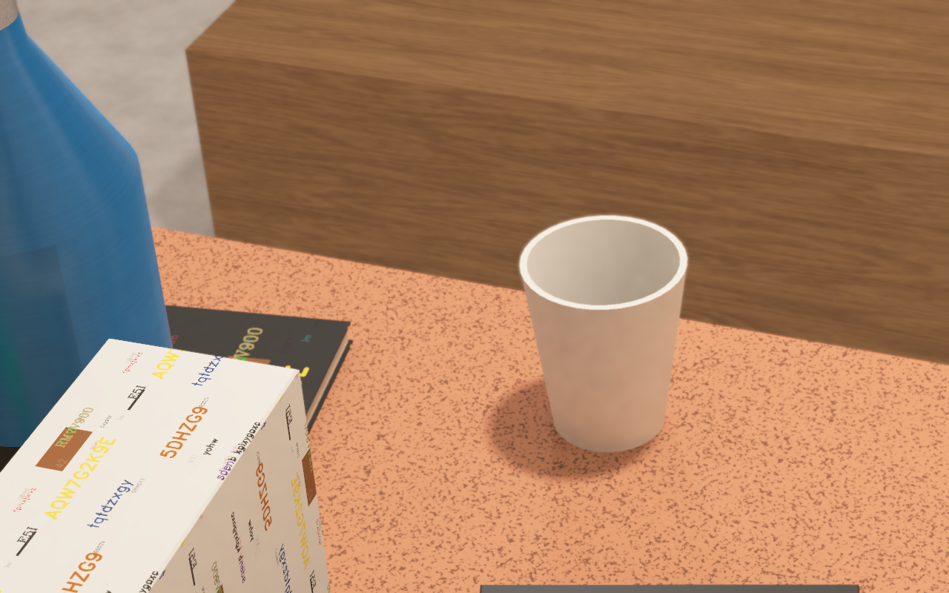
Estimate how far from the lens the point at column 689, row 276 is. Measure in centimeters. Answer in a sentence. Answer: I'd estimate 211.5 centimetres.
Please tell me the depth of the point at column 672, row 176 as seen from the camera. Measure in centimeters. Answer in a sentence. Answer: It's 205.6 centimetres away.
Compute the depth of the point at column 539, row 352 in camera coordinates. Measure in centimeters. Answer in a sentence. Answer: The point at column 539, row 352 sits about 94.6 centimetres away.
